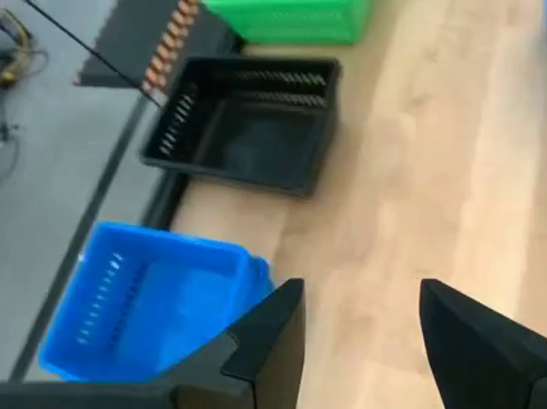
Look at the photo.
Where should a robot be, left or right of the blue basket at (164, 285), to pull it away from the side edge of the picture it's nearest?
right
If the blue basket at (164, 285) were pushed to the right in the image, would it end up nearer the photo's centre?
yes
